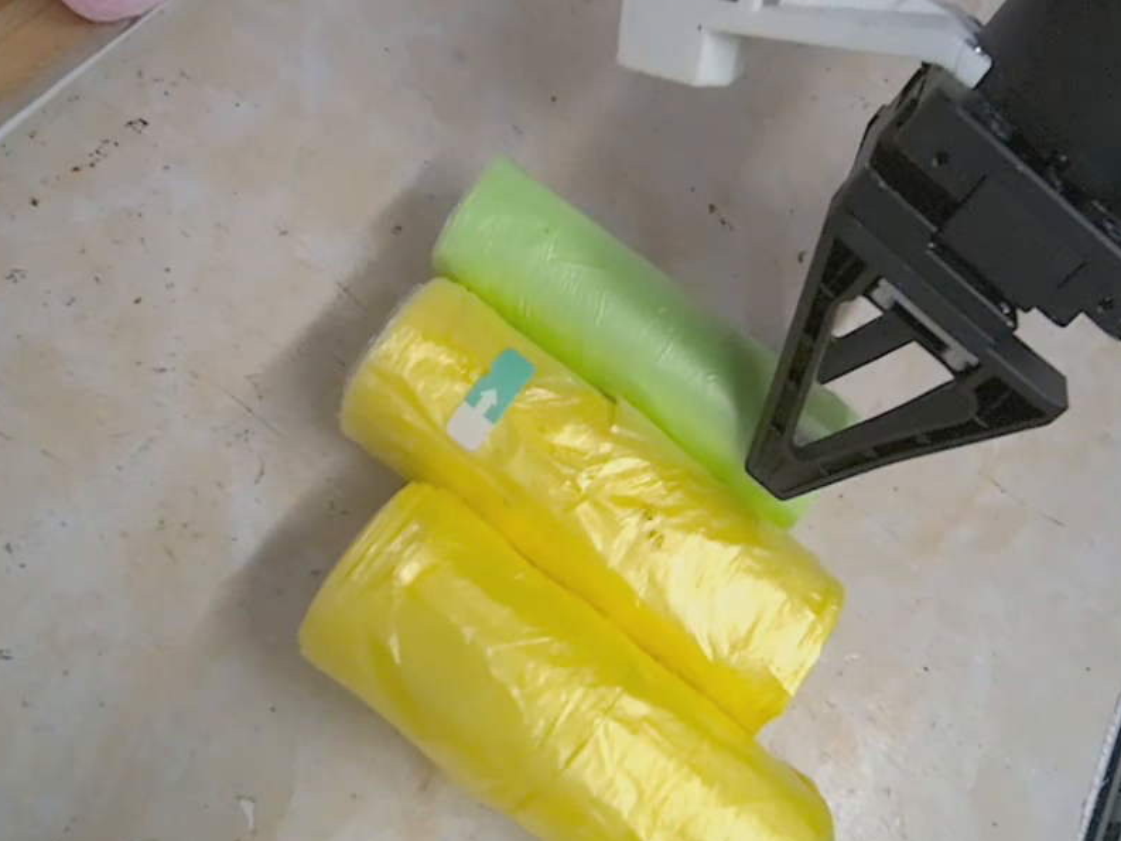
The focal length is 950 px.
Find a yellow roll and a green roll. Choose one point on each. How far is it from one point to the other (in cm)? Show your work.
Yellow roll: at (486, 663), depth ~ 21.7 cm
Green roll: at (525, 252), depth ~ 26.2 cm
Offset across the image ~ 9.6 cm
Depth offset = 26.2 - 21.7 = 4.5 cm
Distance = sqrt(offset across the image**2 + depth offset**2) = sqrt(9.6**2 + 4.5**2) = 10.6 cm
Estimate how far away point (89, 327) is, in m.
0.266
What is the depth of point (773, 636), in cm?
23.9
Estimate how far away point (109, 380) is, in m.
0.263
